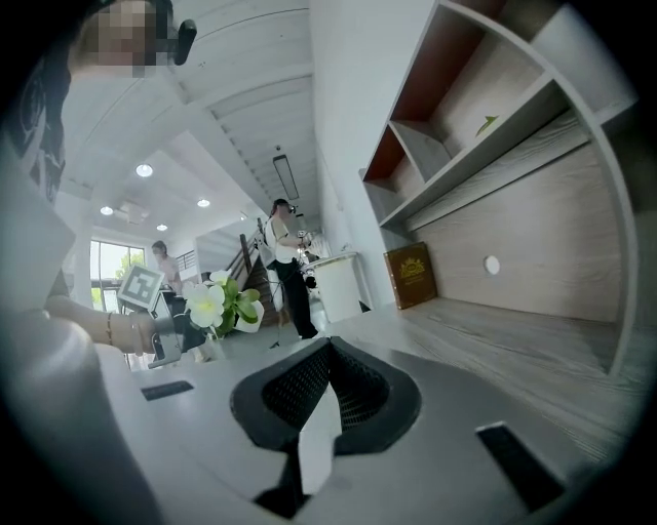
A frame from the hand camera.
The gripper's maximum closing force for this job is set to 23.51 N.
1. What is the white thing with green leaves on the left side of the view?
A flower, possibly artificial
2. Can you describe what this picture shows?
A wide-angle view from a gripper shows a bright white room with a wooden shelf unit on the right, white flowers on the left, and people standing in the background.
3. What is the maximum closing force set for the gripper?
The maximum closing force is set to 23.51 N.
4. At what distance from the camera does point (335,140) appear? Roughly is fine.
Around 113 cm
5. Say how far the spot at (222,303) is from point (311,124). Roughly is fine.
Around 243 cm
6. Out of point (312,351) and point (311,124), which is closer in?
Point (312,351)
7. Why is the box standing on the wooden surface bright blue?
It isn't blue; it's brown.
